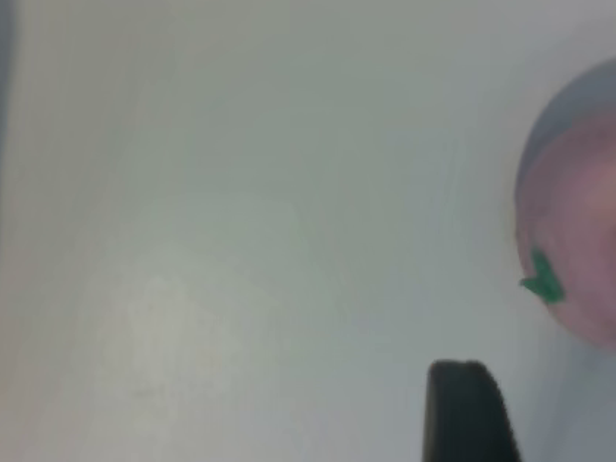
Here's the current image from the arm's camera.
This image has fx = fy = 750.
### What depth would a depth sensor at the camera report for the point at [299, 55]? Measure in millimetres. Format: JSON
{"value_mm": 239}

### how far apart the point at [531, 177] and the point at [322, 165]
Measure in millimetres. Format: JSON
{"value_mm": 66}

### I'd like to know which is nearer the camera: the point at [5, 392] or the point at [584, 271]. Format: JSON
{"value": "point at [584, 271]"}

